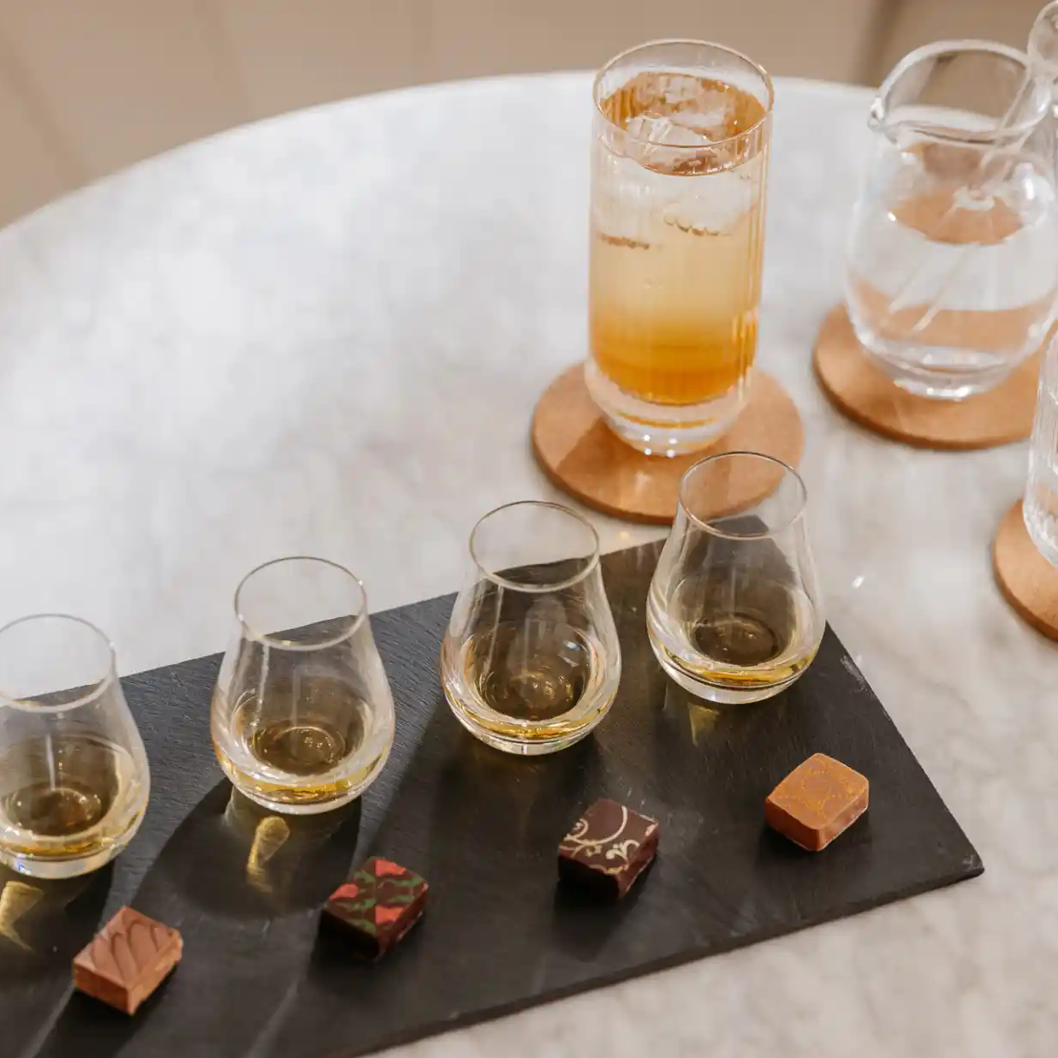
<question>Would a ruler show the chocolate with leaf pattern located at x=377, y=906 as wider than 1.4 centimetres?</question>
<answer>Yes.</answer>
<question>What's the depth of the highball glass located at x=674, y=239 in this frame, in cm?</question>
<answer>Roughly 95.6 centimetres.</answer>
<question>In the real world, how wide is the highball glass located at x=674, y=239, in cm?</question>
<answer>Roughly 6.0 centimetres.</answer>
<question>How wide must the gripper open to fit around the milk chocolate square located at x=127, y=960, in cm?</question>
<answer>Roughly 2.5 centimetres.</answer>
